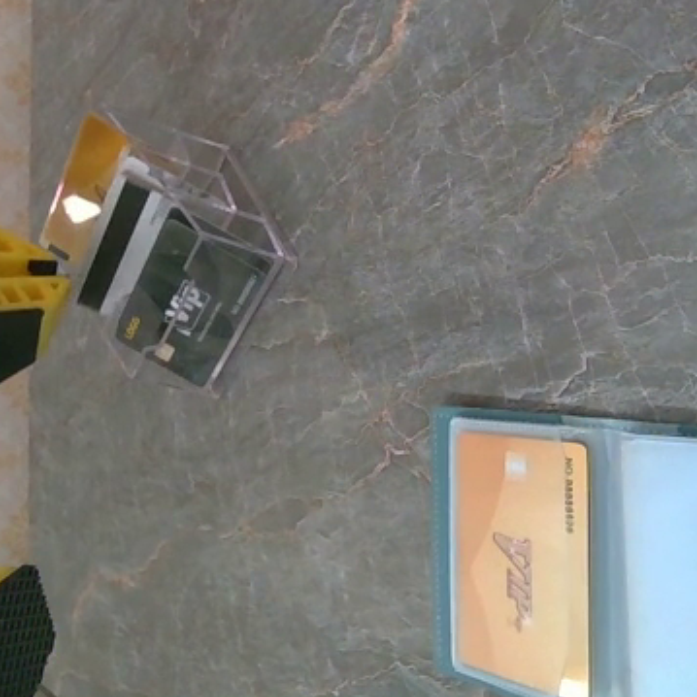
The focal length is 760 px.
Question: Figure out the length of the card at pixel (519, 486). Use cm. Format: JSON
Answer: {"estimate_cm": 8.6}

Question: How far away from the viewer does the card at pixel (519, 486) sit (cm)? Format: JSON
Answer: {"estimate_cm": 26.4}

